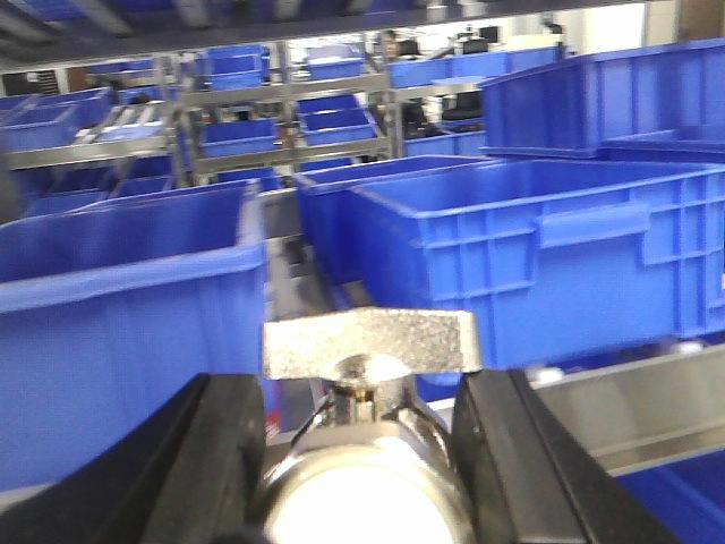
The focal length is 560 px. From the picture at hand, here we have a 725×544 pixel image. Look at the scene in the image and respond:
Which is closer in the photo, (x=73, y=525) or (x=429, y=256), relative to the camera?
(x=73, y=525)

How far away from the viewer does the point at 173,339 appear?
417 millimetres

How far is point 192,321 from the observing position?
1.368 feet

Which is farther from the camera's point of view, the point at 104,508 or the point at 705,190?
the point at 705,190

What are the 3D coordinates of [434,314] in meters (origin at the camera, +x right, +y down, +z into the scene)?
(0.019, 0.014, 0.118)

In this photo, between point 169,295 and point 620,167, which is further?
point 620,167

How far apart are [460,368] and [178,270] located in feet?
1.03

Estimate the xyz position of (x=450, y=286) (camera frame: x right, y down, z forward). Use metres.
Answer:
(0.091, 0.034, 0.490)

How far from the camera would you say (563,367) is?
534 mm

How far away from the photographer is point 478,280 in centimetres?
49.7

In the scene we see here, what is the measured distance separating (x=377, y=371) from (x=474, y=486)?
0.03m

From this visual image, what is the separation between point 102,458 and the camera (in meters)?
0.08

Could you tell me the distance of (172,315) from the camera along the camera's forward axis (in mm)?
414

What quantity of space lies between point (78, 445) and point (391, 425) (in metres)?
0.41

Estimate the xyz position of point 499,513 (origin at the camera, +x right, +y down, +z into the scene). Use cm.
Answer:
(2.2, 3.8, 8.0)

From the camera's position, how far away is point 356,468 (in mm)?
87

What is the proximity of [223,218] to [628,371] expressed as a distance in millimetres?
540

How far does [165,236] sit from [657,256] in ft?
2.00

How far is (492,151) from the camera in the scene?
1141 mm

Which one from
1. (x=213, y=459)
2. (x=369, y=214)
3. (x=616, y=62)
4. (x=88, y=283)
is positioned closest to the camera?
(x=213, y=459)

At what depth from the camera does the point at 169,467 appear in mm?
86

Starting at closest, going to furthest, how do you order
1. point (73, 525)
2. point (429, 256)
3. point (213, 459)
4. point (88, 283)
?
1. point (73, 525)
2. point (213, 459)
3. point (88, 283)
4. point (429, 256)

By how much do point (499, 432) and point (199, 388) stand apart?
55 millimetres
